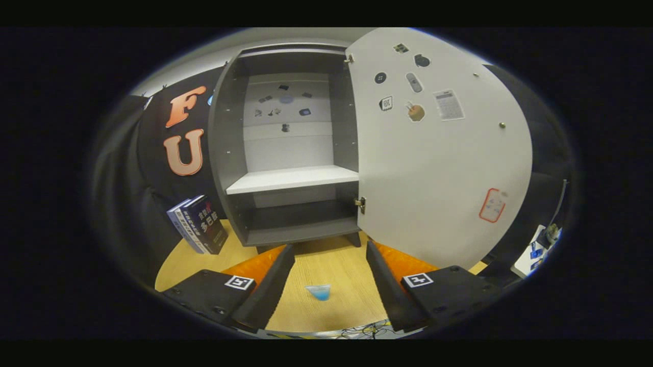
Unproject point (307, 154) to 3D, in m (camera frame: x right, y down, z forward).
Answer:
(-0.097, -0.176, 0.704)

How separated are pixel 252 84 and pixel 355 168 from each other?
622mm

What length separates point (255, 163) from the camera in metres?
0.648

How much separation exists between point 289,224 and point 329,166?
0.324 metres

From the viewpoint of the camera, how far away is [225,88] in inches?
12.02

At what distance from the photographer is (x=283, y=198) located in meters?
0.795

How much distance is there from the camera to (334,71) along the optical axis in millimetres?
524

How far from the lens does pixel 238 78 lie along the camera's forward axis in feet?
1.280

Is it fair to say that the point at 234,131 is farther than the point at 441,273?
Yes

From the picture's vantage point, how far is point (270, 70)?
498 millimetres

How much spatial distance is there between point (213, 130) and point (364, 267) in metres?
0.644

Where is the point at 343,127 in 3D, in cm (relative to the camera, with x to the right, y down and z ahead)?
(4.6, -26.3, 56.7)

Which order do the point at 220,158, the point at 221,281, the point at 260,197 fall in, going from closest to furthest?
the point at 221,281
the point at 220,158
the point at 260,197

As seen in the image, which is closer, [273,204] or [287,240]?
[287,240]

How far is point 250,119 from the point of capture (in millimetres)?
583

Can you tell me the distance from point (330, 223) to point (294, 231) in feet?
0.489

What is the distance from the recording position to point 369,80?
12.14 inches

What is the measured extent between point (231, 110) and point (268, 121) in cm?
21.6

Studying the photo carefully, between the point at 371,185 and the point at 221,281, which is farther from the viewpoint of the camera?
the point at 371,185

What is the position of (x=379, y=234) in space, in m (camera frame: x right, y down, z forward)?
(0.138, 0.141, 0.439)

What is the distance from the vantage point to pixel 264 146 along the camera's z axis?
63.7cm

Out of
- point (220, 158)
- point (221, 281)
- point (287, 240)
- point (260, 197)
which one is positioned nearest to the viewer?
point (221, 281)

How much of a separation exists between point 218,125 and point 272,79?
450 millimetres
